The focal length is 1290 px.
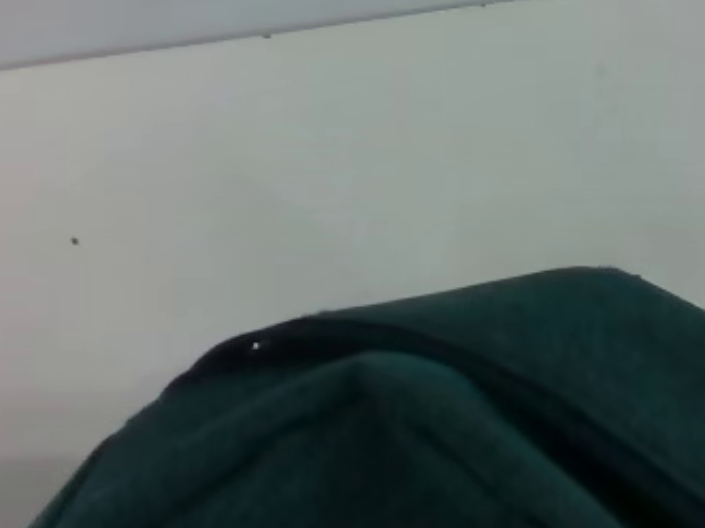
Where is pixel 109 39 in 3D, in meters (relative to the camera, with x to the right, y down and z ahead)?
(-0.082, -0.076, 0.445)

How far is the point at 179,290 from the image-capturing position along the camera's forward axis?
410mm

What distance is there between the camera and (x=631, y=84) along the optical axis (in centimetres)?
61.1

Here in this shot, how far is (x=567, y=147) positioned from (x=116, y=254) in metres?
0.229

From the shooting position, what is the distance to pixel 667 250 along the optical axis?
0.547 meters

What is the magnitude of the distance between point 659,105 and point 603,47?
0.126 ft

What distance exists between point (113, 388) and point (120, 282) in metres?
0.039

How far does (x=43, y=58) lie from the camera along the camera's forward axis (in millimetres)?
434

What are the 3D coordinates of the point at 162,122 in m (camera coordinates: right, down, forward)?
(-0.065, -0.049, 0.449)

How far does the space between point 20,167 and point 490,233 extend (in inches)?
7.10

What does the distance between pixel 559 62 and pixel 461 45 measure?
0.056m

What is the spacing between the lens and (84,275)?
15.57 inches

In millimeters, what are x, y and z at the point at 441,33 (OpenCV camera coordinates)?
(39, -100, 559)

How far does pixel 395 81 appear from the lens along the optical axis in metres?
0.524

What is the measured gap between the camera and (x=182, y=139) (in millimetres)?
448

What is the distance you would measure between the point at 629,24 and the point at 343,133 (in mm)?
219

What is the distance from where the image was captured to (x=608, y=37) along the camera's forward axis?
2.050ft

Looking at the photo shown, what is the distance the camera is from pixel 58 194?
40.9 cm
